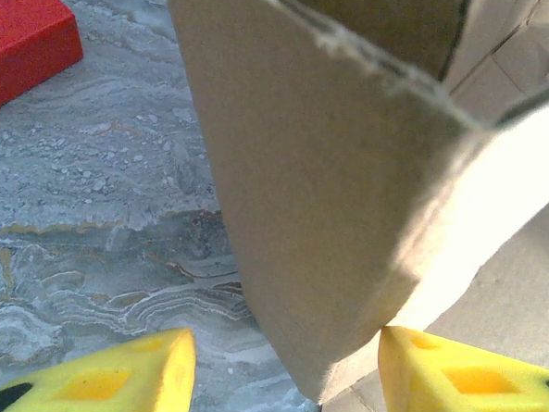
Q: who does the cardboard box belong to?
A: I can't tell who owns the box from a photo.
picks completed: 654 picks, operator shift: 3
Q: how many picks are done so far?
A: 654 picks
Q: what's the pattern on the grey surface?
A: wavy, marble-like veins
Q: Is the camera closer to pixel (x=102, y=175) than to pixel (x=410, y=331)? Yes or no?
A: No
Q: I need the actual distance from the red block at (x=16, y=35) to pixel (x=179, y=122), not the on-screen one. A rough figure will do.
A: 76 mm
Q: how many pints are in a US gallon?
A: There are 8 US pints in a US gallon.
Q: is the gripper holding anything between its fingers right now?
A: No, there's nothing gripped between the fingers.
